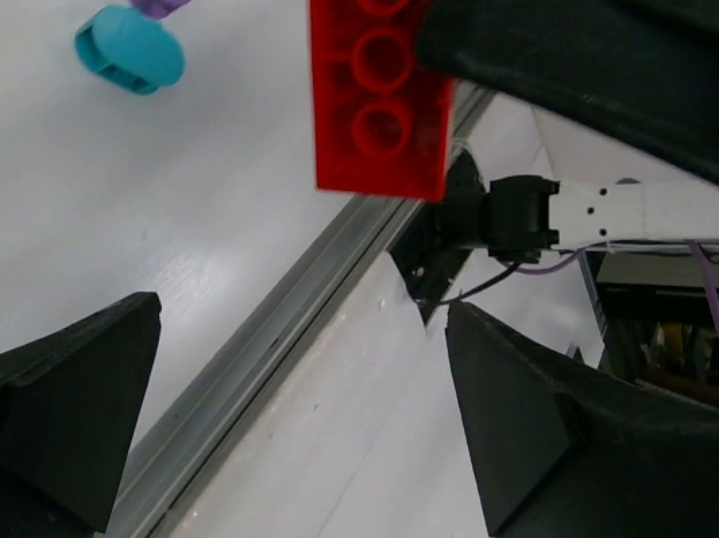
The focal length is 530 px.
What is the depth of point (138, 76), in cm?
33.8
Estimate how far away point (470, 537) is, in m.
0.694
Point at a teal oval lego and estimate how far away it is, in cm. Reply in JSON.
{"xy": [124, 46], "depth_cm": 33.0}
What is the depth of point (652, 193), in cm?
44.2
